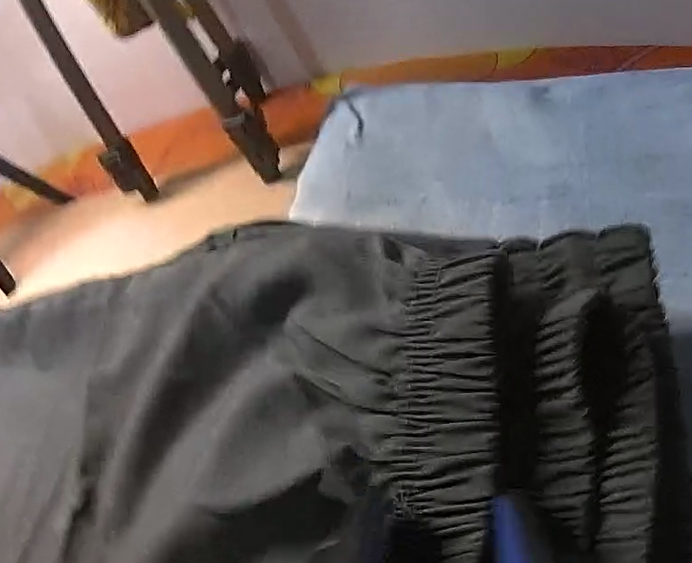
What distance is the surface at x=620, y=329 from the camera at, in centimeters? I'd say 11.5 centimeters.
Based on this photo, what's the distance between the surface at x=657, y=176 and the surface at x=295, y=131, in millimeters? My estimate is 248 millimeters.
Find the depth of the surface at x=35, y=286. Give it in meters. Its depth is about 0.415 meters.
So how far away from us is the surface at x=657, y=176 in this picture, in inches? Depth: 7.5 inches.
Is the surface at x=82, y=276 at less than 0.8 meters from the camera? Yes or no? yes
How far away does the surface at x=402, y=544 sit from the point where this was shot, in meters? About 0.109 meters from the camera.
